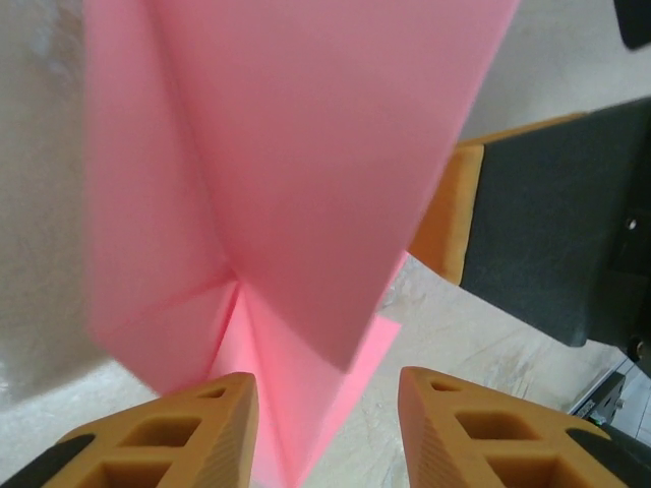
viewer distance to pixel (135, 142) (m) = 0.09
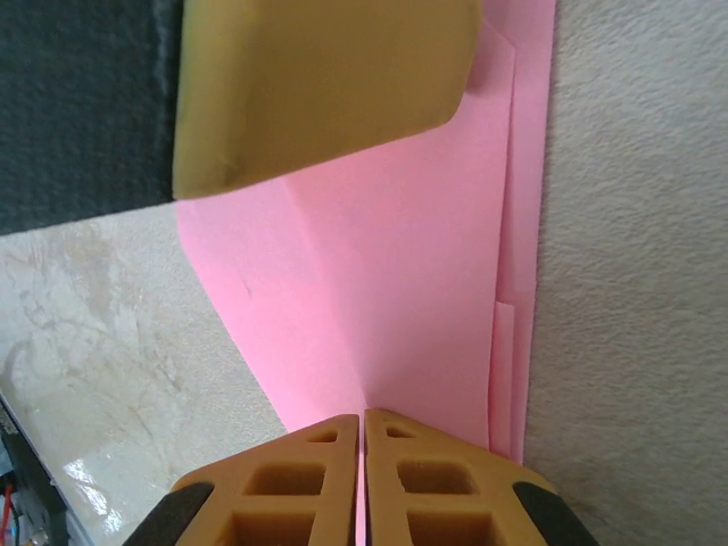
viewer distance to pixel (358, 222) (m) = 0.08
